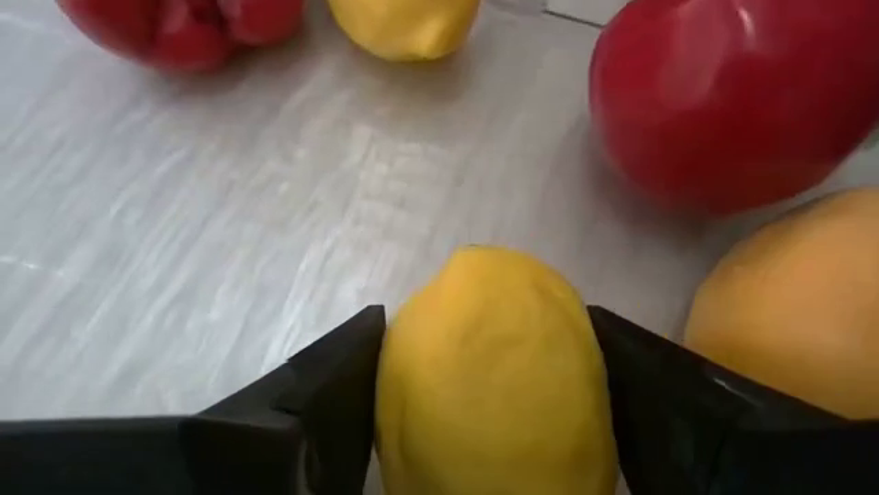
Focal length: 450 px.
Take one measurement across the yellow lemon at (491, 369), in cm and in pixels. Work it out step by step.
Physical size: about 4.4 cm
Opposite edges: (378, 369), (604, 369)
Apparent size = 604 - 378 = 226 px
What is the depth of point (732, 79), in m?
0.091
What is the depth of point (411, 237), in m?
0.138
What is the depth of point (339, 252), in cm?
13.5
